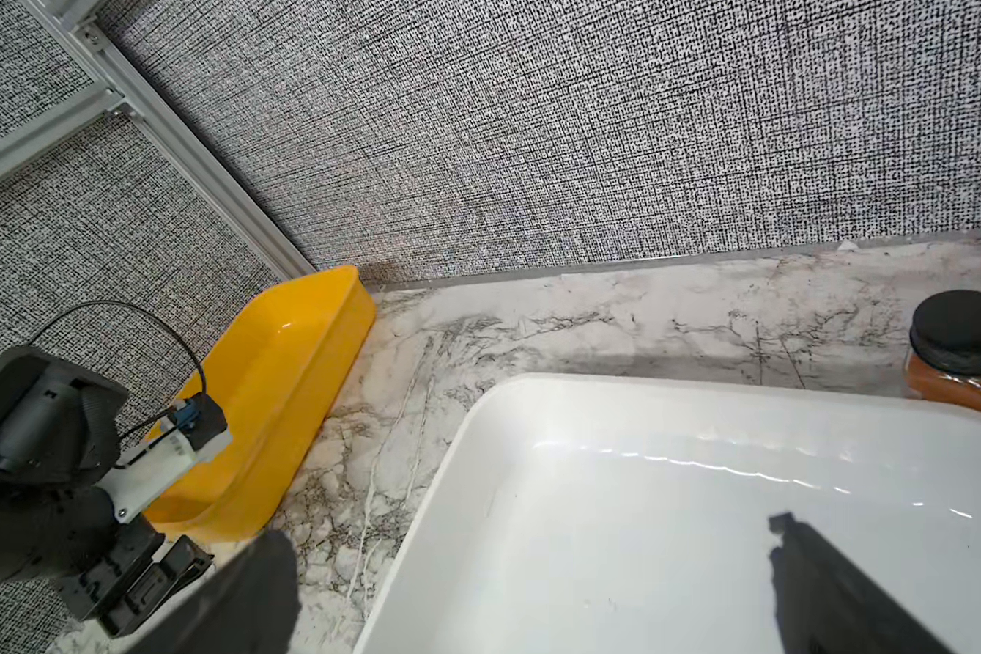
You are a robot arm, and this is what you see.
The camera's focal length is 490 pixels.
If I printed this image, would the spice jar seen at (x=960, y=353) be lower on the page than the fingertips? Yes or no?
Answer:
No.
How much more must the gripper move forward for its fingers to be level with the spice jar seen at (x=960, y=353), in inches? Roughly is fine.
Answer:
In the pointing direction, the distance still to close between the jaws and the spice jar seen at (x=960, y=353) is 5 inches.
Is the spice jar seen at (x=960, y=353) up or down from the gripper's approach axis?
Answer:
In the gripper's own frame, pointing straight at the spice jar seen at (x=960, y=353) requires the gripper to move down.
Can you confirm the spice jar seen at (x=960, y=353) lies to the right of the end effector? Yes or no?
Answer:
Yes
